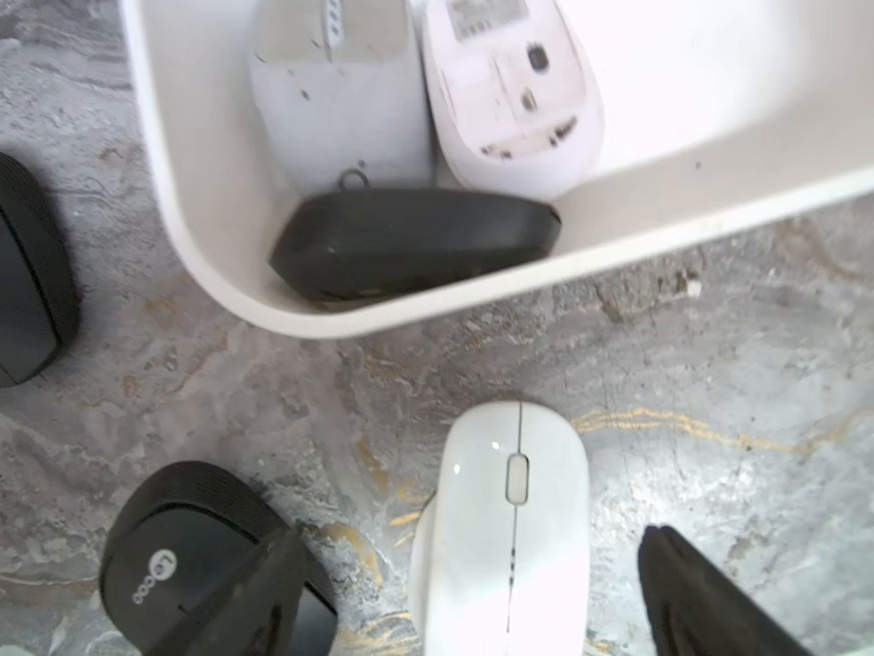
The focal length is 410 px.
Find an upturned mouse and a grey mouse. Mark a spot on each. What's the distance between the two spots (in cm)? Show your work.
Upturned mouse: at (510, 77), depth ≈ 14.5 cm
Grey mouse: at (332, 58), depth ≈ 14.2 cm
Offset across the image ≈ 6.2 cm
Depth offset = 14.5 − 14.2 = 0.3 cm
Total distance = √(offset across the image² + depth offset²) = √(6.2² + 0.3²) = 6.2 cm
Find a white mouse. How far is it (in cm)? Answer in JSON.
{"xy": [507, 531], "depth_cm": 14.4}
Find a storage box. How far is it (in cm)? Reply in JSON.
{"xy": [786, 97], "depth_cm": 17.2}
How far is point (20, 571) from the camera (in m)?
0.179
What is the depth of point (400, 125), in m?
0.152
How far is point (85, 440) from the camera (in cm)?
18.1
